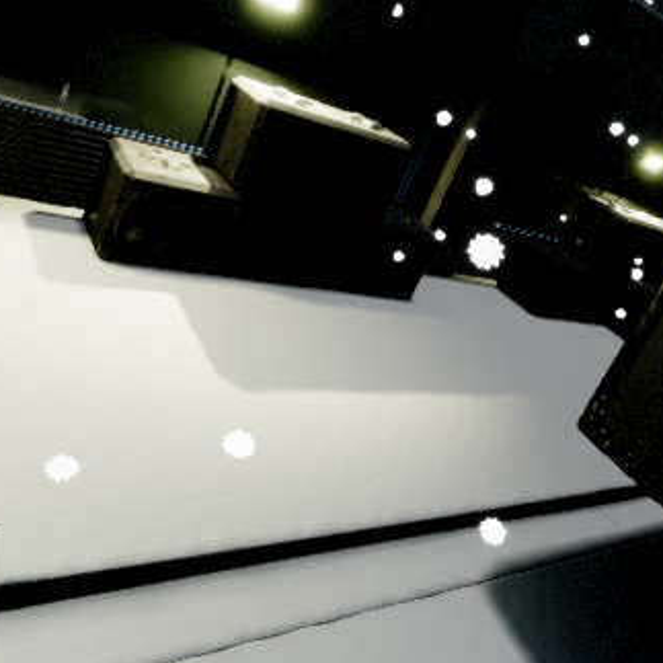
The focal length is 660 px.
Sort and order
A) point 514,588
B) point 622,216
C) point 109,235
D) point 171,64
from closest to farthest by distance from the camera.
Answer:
point 514,588 → point 109,235 → point 171,64 → point 622,216

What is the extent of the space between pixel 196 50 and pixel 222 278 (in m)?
2.48

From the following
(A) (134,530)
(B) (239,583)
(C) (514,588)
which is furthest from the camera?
(C) (514,588)

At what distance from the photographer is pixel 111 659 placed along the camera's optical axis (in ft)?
11.7

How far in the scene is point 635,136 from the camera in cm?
1002

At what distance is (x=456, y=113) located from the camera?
28.6ft

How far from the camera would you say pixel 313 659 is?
13.2 ft

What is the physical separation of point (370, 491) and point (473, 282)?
6.25 meters

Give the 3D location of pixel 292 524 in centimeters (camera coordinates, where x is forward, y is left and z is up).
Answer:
(437, 21, -114)

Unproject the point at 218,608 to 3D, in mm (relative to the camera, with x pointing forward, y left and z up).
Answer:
(3980, 582, -1445)

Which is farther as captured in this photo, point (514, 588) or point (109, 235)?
point (109, 235)

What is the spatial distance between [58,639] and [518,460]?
12.9 ft

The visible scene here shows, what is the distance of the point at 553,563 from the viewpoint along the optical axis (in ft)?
18.0

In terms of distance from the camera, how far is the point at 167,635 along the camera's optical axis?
374 cm

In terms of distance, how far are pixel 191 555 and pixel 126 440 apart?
0.93 metres

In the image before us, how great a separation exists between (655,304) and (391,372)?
3.11 m

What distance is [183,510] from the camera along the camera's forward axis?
4.16 m

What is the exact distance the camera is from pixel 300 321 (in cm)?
691

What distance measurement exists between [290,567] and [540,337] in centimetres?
610

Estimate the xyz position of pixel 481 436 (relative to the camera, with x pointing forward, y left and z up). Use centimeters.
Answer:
(627, -141, -93)

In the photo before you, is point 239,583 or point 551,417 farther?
point 551,417

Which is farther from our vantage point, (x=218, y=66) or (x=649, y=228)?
(x=649, y=228)

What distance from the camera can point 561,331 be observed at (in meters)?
10.0
